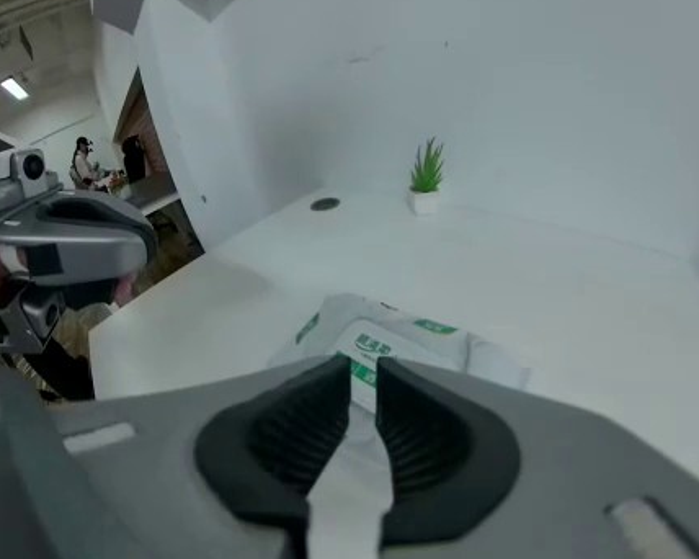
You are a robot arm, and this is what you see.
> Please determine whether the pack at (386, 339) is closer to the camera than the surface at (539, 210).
Yes
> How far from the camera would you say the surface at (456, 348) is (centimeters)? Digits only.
19.7
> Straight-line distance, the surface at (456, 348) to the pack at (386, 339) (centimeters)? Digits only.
6.0
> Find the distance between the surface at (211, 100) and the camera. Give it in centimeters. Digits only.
64.2
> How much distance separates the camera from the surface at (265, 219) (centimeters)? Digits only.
52.3
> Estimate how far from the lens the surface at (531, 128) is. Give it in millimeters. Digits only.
270
